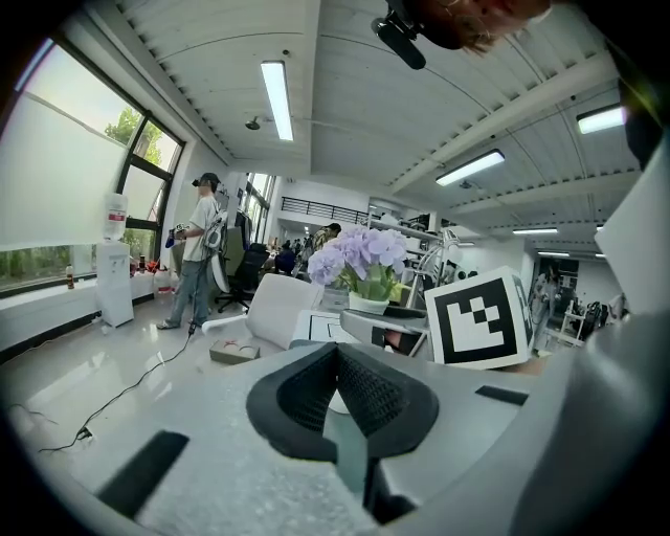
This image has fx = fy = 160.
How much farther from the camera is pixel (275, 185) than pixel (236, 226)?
120 cm
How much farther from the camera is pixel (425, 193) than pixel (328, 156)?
57 cm
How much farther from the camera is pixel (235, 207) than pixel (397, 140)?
103 cm
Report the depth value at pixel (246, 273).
224 cm
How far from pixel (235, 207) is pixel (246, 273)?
168 cm
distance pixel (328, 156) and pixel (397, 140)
129 cm
